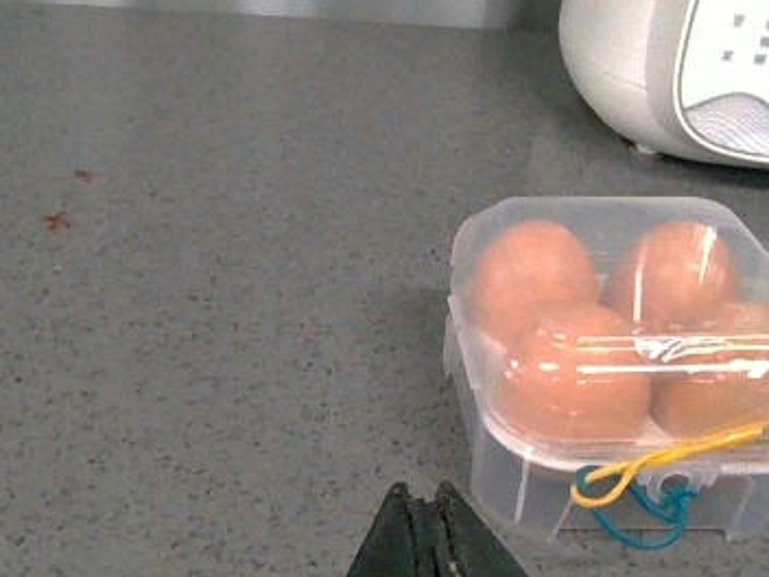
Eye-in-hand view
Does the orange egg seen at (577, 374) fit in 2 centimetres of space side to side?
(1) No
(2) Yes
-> (1) No
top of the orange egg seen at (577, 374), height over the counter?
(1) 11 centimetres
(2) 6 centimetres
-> (2) 6 centimetres
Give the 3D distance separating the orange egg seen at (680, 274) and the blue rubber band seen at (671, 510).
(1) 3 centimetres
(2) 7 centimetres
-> (2) 7 centimetres
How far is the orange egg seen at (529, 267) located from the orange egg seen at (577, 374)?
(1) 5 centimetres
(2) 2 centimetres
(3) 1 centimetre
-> (1) 5 centimetres
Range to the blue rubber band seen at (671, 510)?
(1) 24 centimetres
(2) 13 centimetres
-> (1) 24 centimetres
